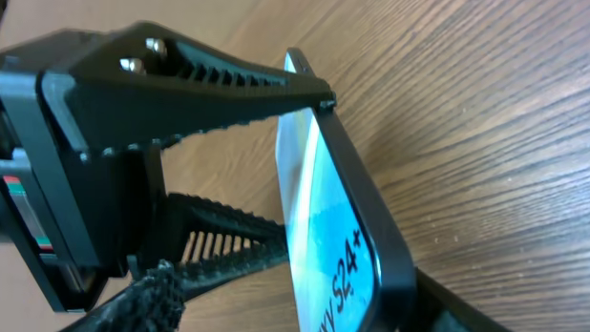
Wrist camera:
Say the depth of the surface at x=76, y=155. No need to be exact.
About 9 cm.
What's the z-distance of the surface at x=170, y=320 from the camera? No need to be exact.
8 cm or so.
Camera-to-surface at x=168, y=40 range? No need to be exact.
It's roughly 11 cm from the lens.
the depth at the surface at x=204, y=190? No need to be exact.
Looks like 49 cm.
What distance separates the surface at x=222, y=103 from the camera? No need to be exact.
The camera is 9 cm from the surface at x=222, y=103.
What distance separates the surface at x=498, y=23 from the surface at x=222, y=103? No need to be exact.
About 22 cm, straight-line.
